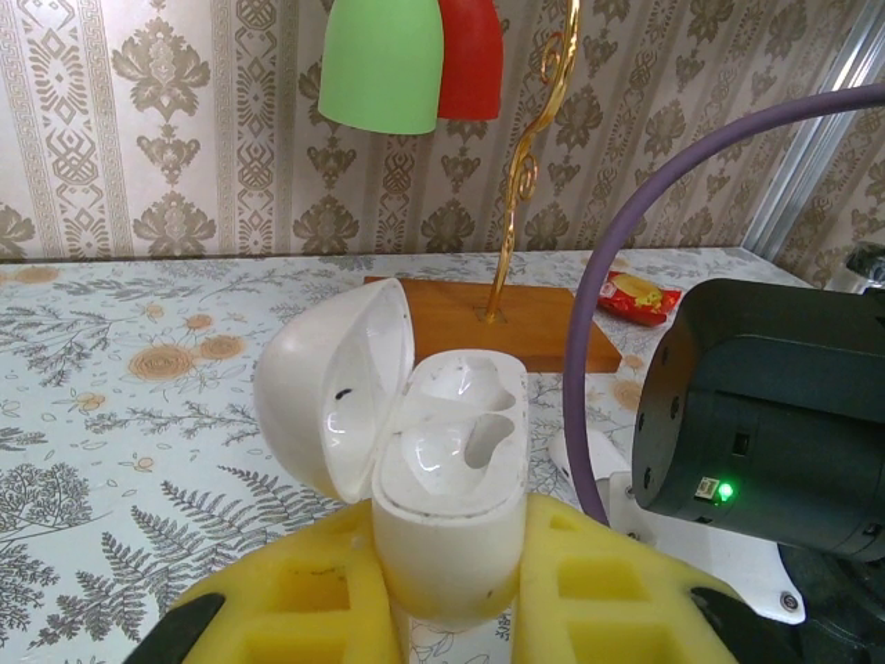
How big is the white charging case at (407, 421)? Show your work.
Real span: about 4.4 cm
Endpoints: (313, 308), (519, 555)
Span in the image = sqrt((519 - 313)^2 + (555 - 308)^2) = 322 px
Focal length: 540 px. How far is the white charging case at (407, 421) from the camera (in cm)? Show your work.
Depth = focal length * real span / span in the image = 540 * 4.4 / 322 = 7.4 cm
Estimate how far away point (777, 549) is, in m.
0.211
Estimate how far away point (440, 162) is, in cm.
57.4
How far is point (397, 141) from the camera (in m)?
0.542
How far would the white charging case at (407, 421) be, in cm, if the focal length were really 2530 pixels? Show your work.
Depth = focal length * real span / span in the image = 2530 * 4.4 / 322 = 34.6 cm
